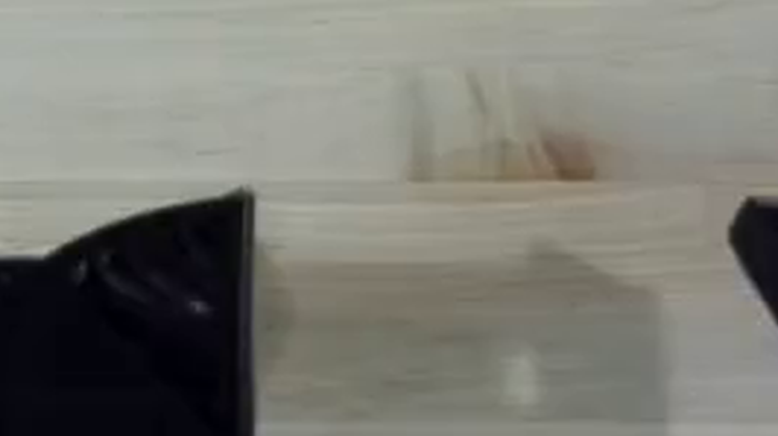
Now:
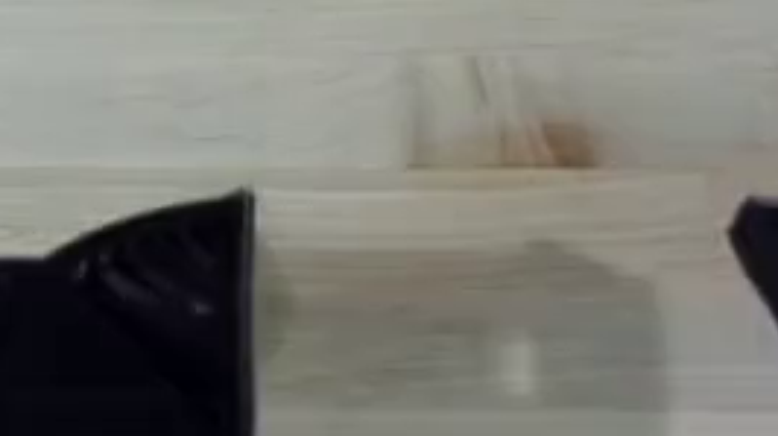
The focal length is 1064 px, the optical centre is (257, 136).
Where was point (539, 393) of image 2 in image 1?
[542, 405]
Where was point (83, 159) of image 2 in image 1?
[85, 172]
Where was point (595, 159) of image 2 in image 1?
[596, 171]
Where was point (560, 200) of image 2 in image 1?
[561, 212]
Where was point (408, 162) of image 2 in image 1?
[408, 174]
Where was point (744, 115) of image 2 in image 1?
[744, 127]
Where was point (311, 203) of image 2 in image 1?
[311, 216]
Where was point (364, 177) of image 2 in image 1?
[365, 189]
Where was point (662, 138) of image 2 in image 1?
[662, 150]
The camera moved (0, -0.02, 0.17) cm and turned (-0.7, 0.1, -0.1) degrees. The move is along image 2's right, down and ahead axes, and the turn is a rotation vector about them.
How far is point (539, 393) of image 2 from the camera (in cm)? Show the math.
In image 1: (542, 405)
Lens distortion: small
Without the rotation = (542, 405) rotated by (0.7, -0.1, 0.1) degrees = (539, 392)
Disparity in y = 392 - 393 = -1 px, too small to triangulate
Depth ≈ 40.1 cm
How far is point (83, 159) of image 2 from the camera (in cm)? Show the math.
In image 1: (85, 172)
Lens distortion: small
Without the rotation = (85, 172) rotated by (0.7, -0.1, 0.1) degrees = (83, 159)
Disparity in x = 83 - 83 = 0 px, too small to triangulate
Depth ≈ 42.0 cm
